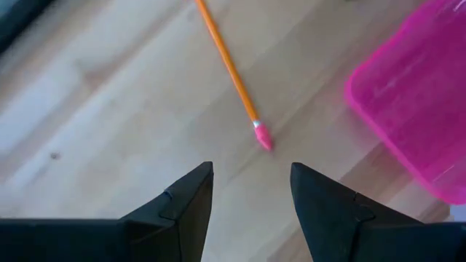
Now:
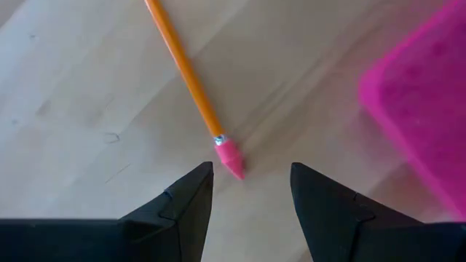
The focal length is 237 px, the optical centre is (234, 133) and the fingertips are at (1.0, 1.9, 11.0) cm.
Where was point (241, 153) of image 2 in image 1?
[270, 133]
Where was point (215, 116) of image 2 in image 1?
[254, 107]
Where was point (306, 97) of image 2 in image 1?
[312, 98]
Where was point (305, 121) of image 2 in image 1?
[311, 114]
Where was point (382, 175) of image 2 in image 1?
[365, 153]
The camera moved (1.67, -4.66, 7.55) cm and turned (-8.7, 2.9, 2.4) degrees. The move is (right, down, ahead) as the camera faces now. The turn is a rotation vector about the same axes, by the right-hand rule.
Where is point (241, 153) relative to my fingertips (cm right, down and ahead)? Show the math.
Same point in image 1: (270, 133)
Lens distortion: small
With the camera's turn undone = (270, 133) rotated by (8.7, -2.9, -2.4) degrees = (257, 96)
Parallax in y = 96 - 153 = -57 px
Pixels from centre = 96 - 133 = -37 px
Depth = (focal length × move down - pixels from centre × move ahead) / parallax = (237 × (-4.66) - (-37) × 7.55) / (-57) = (-1104.42 - (-279.35)) / (-57) = -825.07 / (-57) = 14.5 cm
Right of the camera = (x - centre x) × depth / focal length = (241 - 234) × 14.5 / 237 = 0.4 cm
Down from the camera = (y - centre y) × depth / focal length = (153 - 133) × 14.5 / 237 = 1.2 cm
Offset = (right, down, depth) - fingertips = (0.4, 1.2, 14.5) - (1.0, 1.9, 11.0) = (-0.6, -0.7, 3.5) cm
Is that point where the fingertips would close? no
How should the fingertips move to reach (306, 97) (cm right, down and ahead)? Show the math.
Same point in image 1: (312, 98)
Lens distortion: small
With the camera's turn undone = (312, 98) rotated by (8.7, -2.9, -2.4) degrees = (299, 58)
Parallax in y = 58 - 97 = -39 px
Pixels from centre = 58 - 133 = -75 px
Depth = (focal length × move down - pixels from centre × move ahead) / parallax = (237 × (-4.66) - (-75) × 7.55) / (-39) = (-1104.42 - (-566.25)) / (-39) = -538.17 / (-39) = 13.8 cm
Right of the camera = (x - centre x) × depth / focal length = (306 - 234) × 13.8 / 237 = 4.2 cm
Down from the camera = (y - centre y) × depth / focal length = (97 - 133) × 13.8 / 237 = -2.1 cm
Offset = (right, down, depth) - fingertips = (4.2, -2.1, 13.8) - (1.0, 1.9, 11.0) = (3.2, -4.0, 2.8) cm
Is that point where the fingertips would close? no
